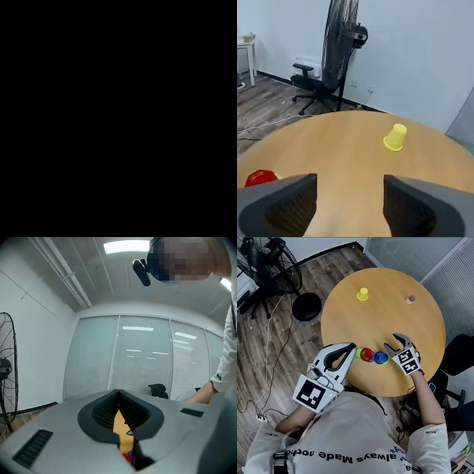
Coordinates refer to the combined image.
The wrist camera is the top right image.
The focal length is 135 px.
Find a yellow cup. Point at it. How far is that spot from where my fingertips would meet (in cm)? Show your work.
Where the fingertips would meet: pixel (340, 172), depth ≈ 10.7 cm
Yellow cup: pixel (395, 137), depth ≈ 43.7 cm
Forward = object depth − fingertip depth = 43.7 − 10.7 = 33.0 cm
Right of the fingertips ≈ 16.4 cm
Down from the fingertips ≈ 4.6 cm
Straight-line distance = √(forward² + right² + down²) = √(33.0² + 16.4² + 4.6²) = 37.1 cm
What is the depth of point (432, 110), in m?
1.641
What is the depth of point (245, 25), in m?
2.158
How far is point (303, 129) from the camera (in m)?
0.462
